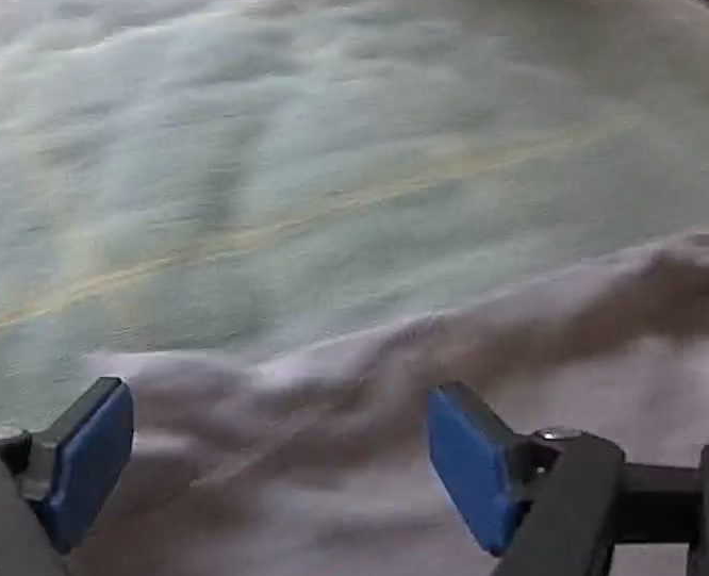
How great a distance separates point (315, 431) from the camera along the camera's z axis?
0.215m

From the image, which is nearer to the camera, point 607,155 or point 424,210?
point 424,210

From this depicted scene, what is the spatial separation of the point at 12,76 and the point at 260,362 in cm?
19.3

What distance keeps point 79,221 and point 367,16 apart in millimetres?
237

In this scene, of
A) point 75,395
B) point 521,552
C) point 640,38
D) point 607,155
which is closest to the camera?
point 521,552

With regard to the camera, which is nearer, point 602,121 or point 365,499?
point 365,499

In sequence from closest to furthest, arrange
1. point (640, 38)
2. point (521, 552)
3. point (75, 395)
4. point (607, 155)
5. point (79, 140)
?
1. point (521, 552)
2. point (75, 395)
3. point (79, 140)
4. point (607, 155)
5. point (640, 38)

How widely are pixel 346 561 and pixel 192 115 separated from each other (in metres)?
0.202

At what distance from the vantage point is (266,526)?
0.195 metres

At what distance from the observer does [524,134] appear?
14.51 inches

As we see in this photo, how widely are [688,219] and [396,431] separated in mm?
210

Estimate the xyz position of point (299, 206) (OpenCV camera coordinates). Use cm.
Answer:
(-2.0, -3.0, 29.3)

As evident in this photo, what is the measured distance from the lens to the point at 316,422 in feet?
0.709

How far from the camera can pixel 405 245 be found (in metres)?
0.289

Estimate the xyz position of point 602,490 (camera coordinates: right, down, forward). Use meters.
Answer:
(0.030, 0.025, 0.091)

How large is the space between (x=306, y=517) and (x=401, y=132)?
0.194m

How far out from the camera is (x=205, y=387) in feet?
0.697

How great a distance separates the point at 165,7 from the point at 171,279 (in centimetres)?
19.8

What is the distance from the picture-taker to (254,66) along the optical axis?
0.360 metres

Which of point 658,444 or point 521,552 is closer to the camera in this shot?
point 521,552

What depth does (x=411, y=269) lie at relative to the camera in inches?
11.05

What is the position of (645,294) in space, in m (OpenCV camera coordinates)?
(0.107, 0.004, 0.280)

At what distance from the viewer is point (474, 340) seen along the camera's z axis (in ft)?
0.800
